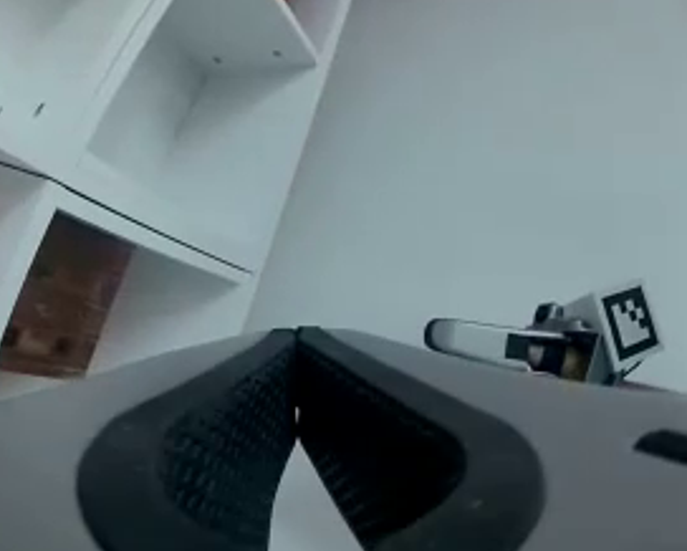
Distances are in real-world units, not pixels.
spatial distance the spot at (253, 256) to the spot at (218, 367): 391 mm.
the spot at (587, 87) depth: 717 mm.
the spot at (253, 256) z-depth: 469 mm.
